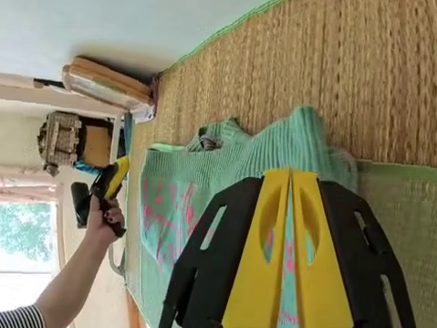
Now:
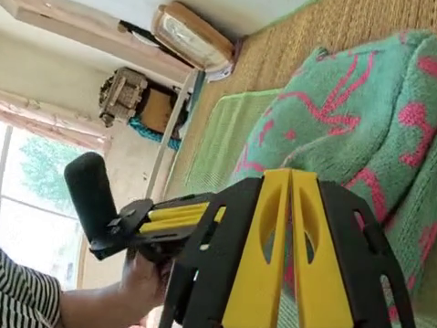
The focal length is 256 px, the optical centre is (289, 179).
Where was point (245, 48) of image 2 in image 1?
[162, 89]
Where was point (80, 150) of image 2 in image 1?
[35, 205]
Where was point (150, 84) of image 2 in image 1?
[84, 121]
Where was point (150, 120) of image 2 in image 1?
[93, 157]
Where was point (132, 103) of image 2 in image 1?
[71, 147]
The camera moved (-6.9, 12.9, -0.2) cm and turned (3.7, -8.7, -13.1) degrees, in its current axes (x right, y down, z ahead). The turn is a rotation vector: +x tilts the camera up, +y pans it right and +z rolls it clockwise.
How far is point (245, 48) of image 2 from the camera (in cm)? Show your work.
Match in image 1: (162, 89)
Lens distortion: too large to triangulate
Depth ≈ 77.7 cm
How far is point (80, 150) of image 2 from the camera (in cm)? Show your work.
Match in image 1: (35, 205)
Lens distortion: too large to triangulate
Depth ≈ 222.8 cm
